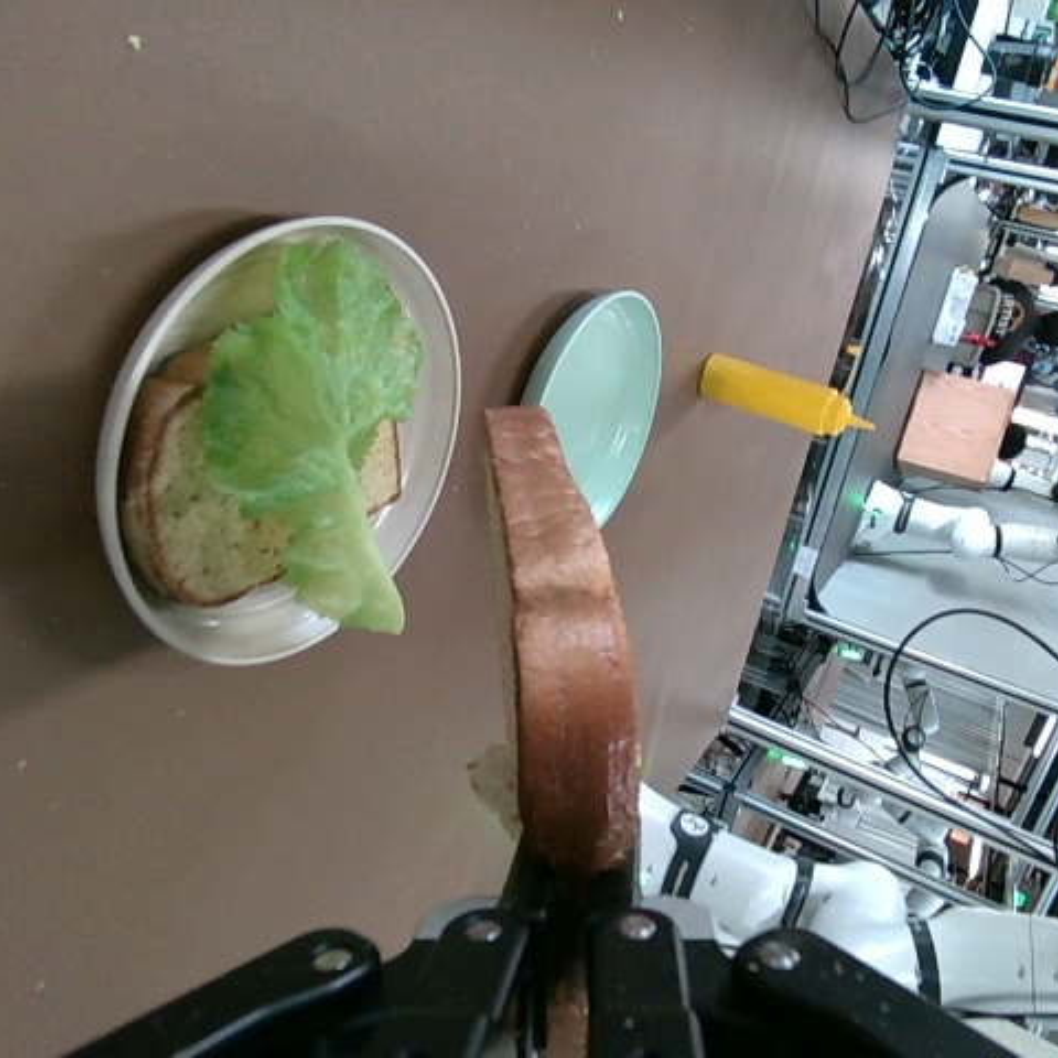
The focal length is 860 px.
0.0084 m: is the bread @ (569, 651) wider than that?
Yes
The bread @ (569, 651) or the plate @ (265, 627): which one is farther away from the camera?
The plate
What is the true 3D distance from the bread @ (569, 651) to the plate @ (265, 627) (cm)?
31.2 cm
